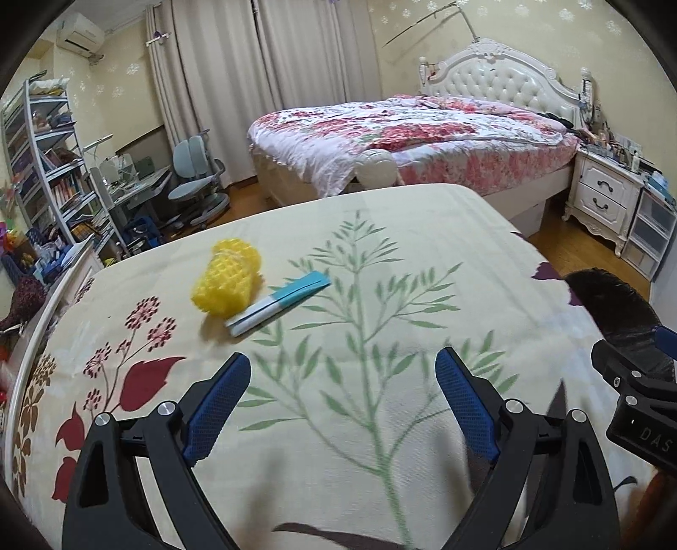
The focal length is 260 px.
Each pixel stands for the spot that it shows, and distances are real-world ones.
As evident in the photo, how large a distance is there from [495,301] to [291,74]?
2.998m

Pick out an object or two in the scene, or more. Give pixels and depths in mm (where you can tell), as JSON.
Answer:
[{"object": "flat teal-and-white paper wrapper", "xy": [279, 302], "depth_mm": 203}, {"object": "floral cream tablecloth", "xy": [381, 262], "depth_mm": 235}, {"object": "yellow foam-mesh fruit sleeve", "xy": [226, 281]}]

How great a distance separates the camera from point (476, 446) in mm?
66

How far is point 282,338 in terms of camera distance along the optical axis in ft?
0.611

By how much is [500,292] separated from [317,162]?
0.571 m

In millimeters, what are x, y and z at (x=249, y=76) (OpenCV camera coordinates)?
(-918, -2122, 1896)

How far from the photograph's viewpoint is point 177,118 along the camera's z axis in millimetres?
1808

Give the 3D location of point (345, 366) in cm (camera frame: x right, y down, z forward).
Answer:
(0.4, 5.3, 16.2)

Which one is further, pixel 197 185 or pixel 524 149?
pixel 197 185

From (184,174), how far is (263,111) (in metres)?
1.048

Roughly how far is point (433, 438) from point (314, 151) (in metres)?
0.695

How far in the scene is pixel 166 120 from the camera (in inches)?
68.94

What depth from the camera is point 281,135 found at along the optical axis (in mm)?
1036

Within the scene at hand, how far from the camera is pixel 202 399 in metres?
0.078

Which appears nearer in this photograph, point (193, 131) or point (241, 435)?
point (241, 435)

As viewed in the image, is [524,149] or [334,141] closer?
[334,141]

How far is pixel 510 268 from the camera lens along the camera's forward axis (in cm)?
20.5

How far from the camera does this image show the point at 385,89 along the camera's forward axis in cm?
256.7
